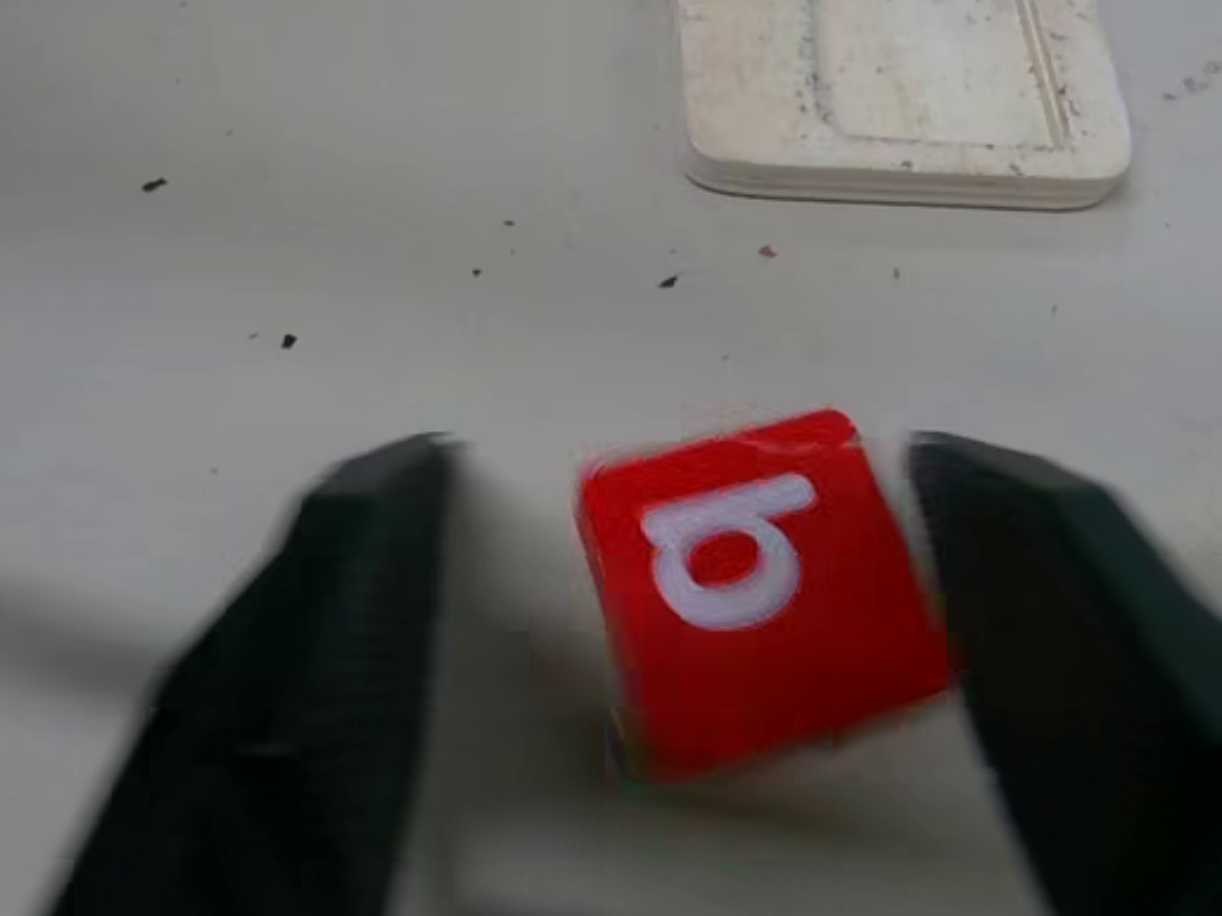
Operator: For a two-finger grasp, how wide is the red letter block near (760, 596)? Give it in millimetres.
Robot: 32 millimetres
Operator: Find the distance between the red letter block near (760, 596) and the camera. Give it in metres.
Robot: 0.093 metres
